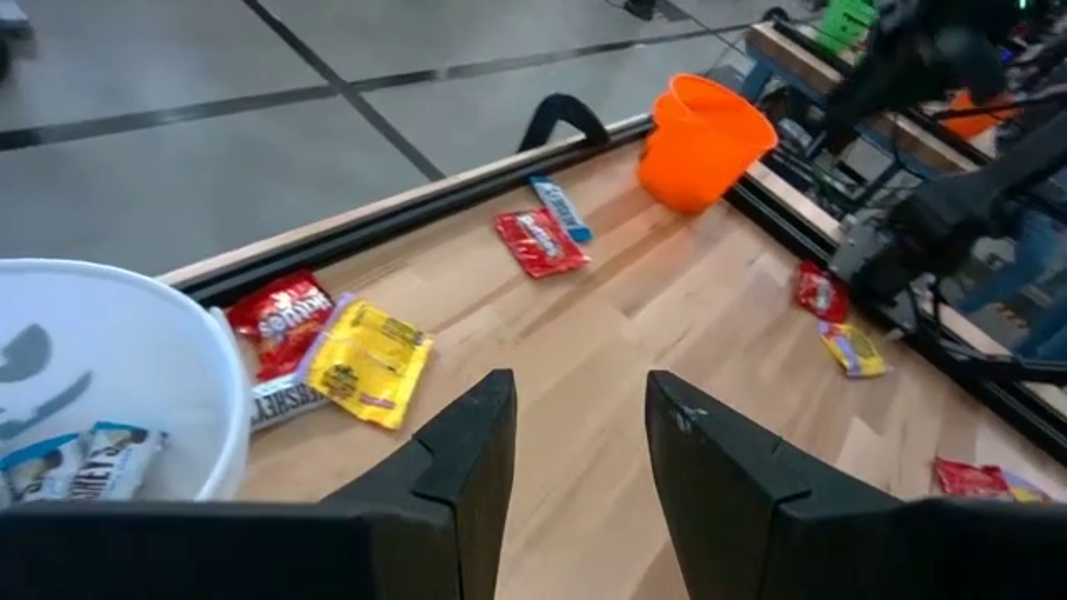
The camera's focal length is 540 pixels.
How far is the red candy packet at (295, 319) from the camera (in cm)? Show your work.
Actual span: about 5.6 cm
Endpoints: (252, 341), (331, 302)
Span in the image = sqrt((331 - 252)^2 + (341 - 302)^2) = 88 px
Depth = focal length * actual span / span in the image = 540 * 5.6 / 88 = 34.4 cm
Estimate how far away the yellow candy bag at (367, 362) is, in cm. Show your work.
Actual span: about 7.1 cm
Endpoints: (319, 337), (413, 386)
Span in the image = sqrt((413 - 319)^2 + (386 - 337)^2) = 106 px
Depth = focal length * actual span / span in the image = 540 * 7.1 / 106 = 36.2 cm
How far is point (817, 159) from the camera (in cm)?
300.7
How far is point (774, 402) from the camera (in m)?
0.512
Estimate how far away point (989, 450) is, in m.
0.593
